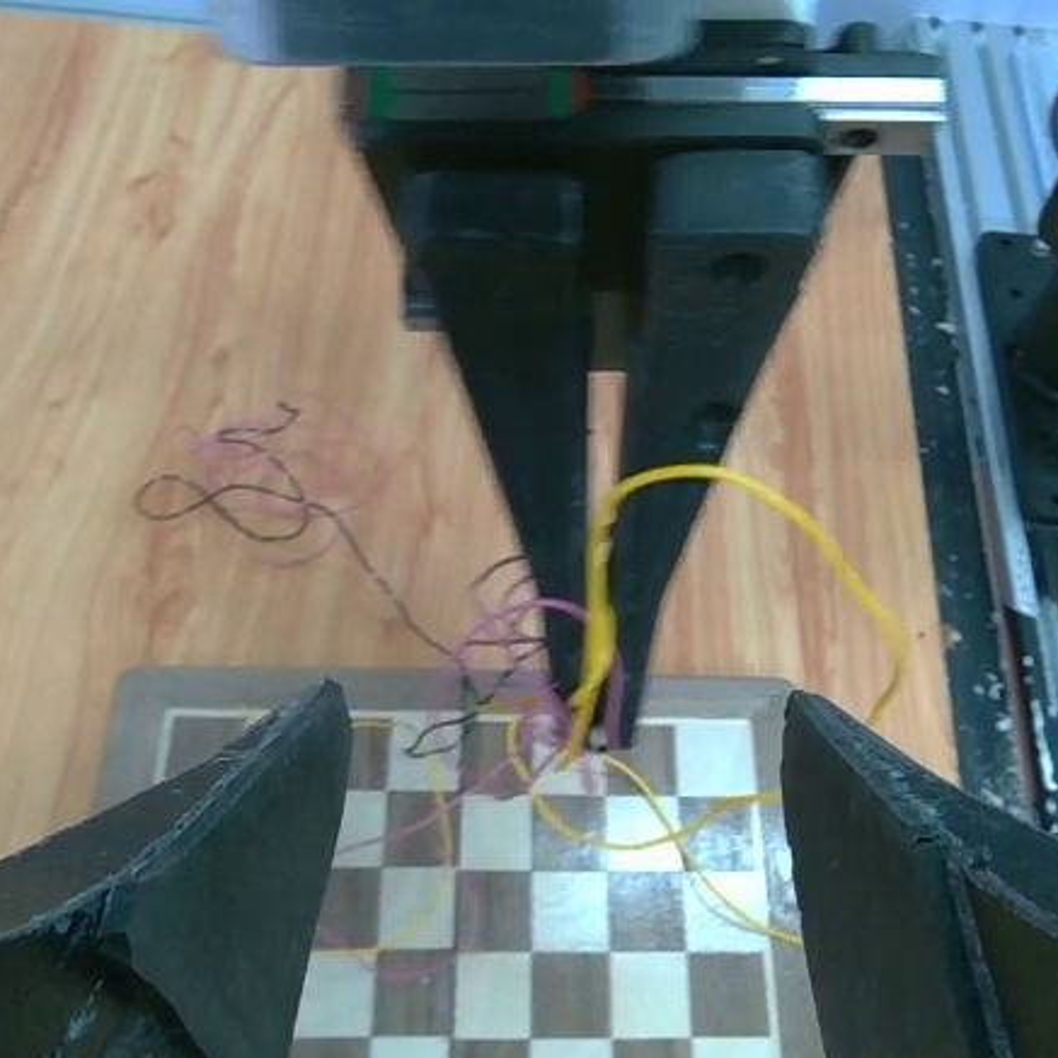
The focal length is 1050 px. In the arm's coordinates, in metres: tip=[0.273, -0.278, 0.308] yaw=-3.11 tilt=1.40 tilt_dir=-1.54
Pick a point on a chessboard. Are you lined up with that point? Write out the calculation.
Chessboard: at (555, 1018)
Going straight down, the gripper lands at: (545, 997)
Gap right in the image ≈ 0.004 m
Gap up in the image ≈ -0.007 m
Image right, in the arm's axes = (cos(yaw), sin(yaw)) = (cos(-3.11), sin(-3.11)) = (-1.000, -0.032)
Image up, in the arm's axes = (-sin(yaw), cos(yaw)) = (0.032, -1.000)
Move = gap right × image right + gap up × image up = 0.004 × (-1.000, -0.032) + (-0.007) × (0.032, -1.000) = (-0.004, 0.007) m
New position = tip + move = (0.273, -0.278) + (-0.004, 0.007) = (0.269, -0.271) m
Length of the move = √((-0.004)² + 0.007²) = 0.008 m
Lined up (within 0.02 m)? 0.008 < 0.02, so yes
